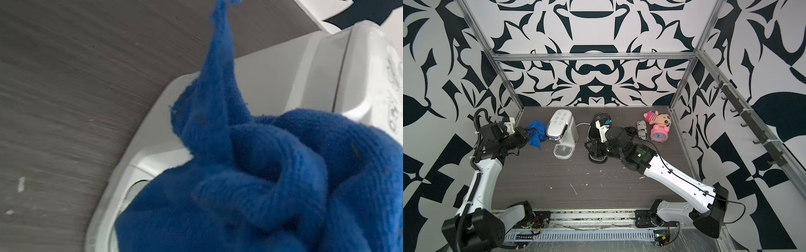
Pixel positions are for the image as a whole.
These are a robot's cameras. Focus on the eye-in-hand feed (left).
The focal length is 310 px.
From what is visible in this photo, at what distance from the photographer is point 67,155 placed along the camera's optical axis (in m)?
0.304

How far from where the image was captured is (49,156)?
0.297 m

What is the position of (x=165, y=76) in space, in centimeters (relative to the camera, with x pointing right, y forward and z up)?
(-3.4, 36.5, 5.2)

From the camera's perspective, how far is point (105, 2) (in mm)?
337

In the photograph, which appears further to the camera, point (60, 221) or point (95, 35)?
point (95, 35)

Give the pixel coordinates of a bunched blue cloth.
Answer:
[261,213]

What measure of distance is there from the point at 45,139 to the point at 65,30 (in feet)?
0.289

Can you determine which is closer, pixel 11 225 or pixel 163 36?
pixel 11 225

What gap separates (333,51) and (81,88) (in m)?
0.220

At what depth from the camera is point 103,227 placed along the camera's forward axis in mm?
294

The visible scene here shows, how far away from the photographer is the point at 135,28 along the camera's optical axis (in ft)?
1.152

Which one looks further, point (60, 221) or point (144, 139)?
point (144, 139)

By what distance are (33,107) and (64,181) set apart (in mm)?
59

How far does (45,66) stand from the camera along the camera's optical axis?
0.992 ft

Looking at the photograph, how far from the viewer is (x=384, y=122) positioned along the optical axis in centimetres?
16.1

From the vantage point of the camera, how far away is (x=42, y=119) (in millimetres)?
297

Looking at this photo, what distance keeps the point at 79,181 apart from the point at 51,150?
0.031 metres

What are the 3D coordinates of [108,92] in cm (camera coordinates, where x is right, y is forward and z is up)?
(-7.8, 33.0, 3.1)
